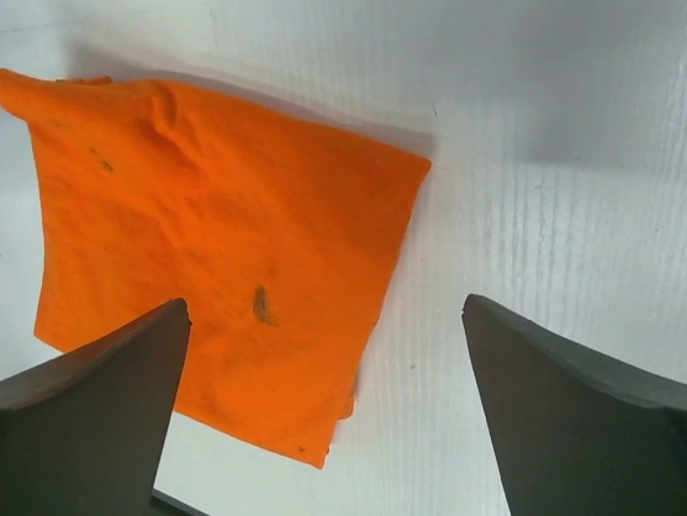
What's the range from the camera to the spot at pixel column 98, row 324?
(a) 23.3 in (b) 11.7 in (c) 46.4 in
(b) 11.7 in
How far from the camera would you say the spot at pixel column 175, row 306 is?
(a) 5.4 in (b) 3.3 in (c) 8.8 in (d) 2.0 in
(a) 5.4 in
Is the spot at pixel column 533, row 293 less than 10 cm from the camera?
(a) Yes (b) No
(b) No
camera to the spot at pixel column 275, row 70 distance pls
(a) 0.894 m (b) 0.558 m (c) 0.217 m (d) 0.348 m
(c) 0.217 m
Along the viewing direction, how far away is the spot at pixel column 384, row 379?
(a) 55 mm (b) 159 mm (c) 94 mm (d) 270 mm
(d) 270 mm
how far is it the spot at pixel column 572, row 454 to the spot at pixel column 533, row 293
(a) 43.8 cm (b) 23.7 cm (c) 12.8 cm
(c) 12.8 cm
